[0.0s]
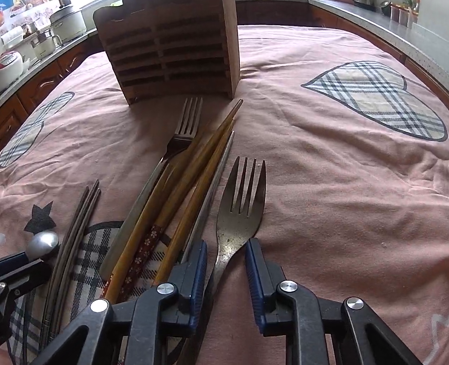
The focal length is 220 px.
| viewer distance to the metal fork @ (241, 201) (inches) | 5.6 |
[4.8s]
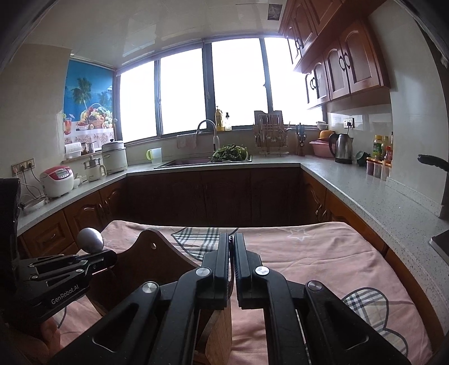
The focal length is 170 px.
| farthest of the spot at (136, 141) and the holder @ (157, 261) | spot at (136, 141) |
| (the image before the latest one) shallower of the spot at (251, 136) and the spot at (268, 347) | spot at (268, 347) |
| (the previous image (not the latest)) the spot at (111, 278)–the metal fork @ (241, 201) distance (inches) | 3.8 |
